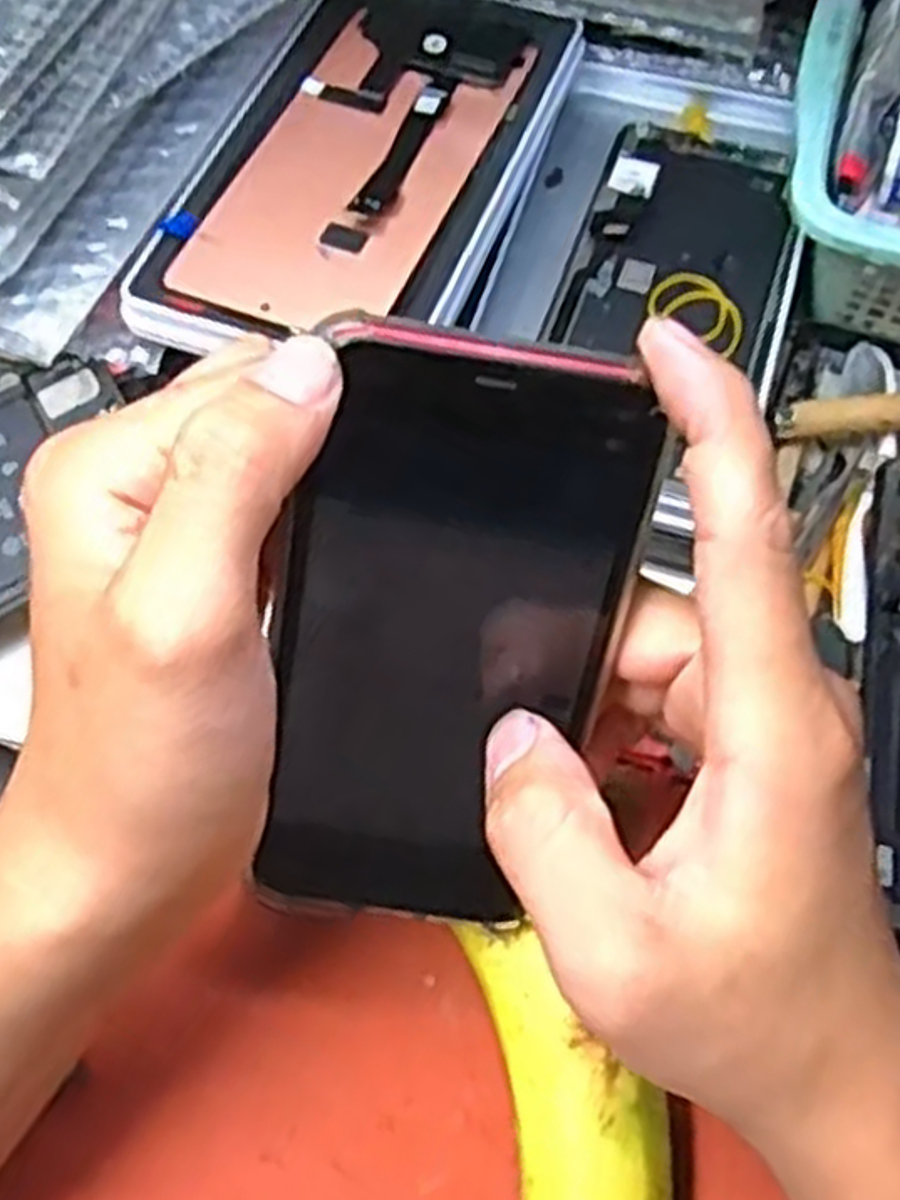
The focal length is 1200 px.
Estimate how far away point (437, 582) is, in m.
0.267
